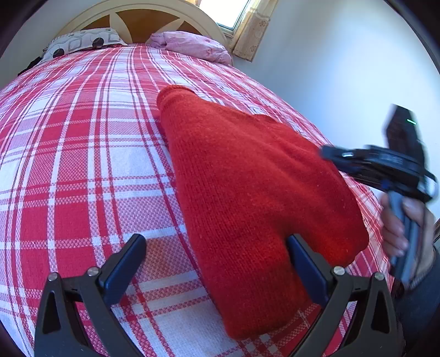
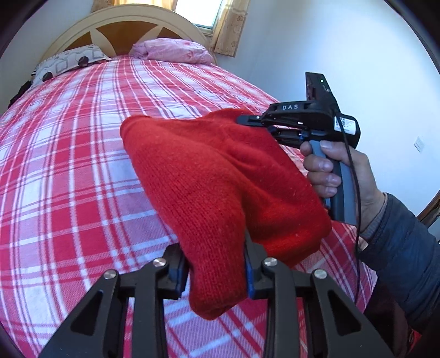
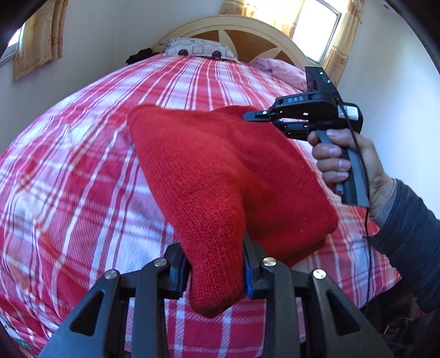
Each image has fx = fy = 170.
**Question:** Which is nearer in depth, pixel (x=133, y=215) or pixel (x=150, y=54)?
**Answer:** Pixel (x=133, y=215).

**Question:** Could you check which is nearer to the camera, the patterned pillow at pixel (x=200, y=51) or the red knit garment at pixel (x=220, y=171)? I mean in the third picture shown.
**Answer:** The red knit garment.

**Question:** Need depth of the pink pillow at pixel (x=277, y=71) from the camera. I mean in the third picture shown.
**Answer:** Approx. 1068 mm.

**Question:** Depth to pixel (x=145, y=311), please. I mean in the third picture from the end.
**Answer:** Approx. 79 mm.

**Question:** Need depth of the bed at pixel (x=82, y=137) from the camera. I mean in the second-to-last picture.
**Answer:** Approx. 240 mm.

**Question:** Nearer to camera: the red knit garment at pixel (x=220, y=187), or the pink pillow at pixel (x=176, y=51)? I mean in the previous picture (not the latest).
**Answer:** The red knit garment.

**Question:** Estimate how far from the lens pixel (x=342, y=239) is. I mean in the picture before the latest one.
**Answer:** Approx. 242 mm.

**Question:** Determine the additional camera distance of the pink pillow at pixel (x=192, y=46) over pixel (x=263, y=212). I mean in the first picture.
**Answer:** Approx. 720 mm.

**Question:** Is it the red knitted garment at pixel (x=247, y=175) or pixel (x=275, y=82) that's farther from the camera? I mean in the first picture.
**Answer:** Pixel (x=275, y=82).

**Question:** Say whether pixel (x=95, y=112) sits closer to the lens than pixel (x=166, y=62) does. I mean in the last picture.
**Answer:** Yes.

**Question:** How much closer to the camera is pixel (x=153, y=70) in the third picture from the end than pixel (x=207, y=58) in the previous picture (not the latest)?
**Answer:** 664 mm.

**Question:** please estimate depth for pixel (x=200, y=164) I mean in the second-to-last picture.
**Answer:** Approx. 114 mm.

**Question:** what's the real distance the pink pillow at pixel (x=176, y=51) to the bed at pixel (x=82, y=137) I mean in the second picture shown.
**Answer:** Approx. 1082 mm.

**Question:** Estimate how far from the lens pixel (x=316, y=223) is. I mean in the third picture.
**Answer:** Approx. 150 mm.

